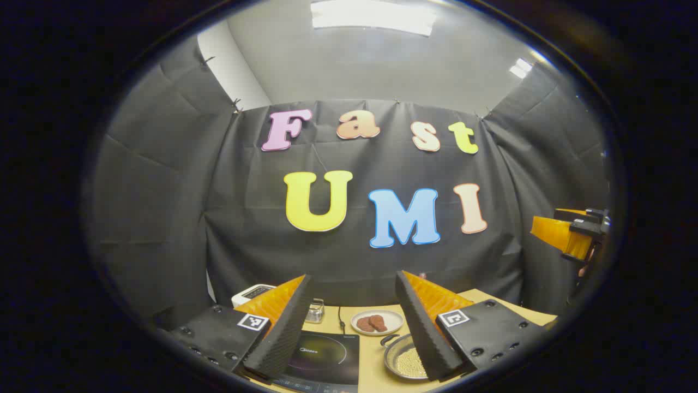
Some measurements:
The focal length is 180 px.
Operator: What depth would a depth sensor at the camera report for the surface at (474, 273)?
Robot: 69.4 centimetres
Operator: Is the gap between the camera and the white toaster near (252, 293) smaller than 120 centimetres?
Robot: yep
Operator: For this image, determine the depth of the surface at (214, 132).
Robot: 84.6 centimetres
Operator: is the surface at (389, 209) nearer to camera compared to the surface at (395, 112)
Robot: yep
